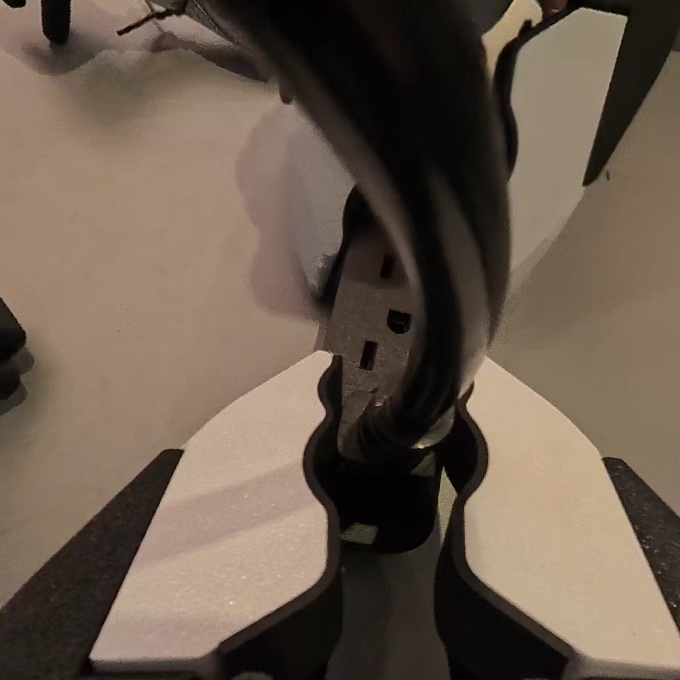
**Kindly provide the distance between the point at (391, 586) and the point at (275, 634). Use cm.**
9.5 cm

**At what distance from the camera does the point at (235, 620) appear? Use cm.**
6.5 cm

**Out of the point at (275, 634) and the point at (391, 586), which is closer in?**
the point at (275, 634)

